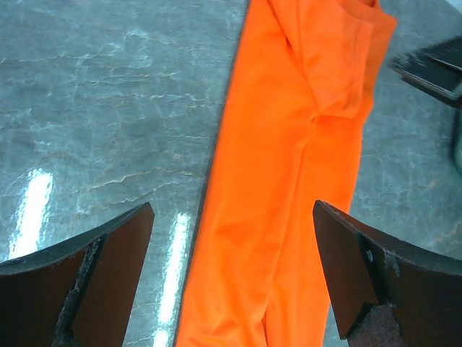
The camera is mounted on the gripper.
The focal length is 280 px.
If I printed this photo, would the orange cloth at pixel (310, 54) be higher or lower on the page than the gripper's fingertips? higher
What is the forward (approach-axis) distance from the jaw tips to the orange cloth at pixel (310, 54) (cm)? 25.8cm
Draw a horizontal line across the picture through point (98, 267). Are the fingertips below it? no
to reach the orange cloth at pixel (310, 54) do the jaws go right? yes
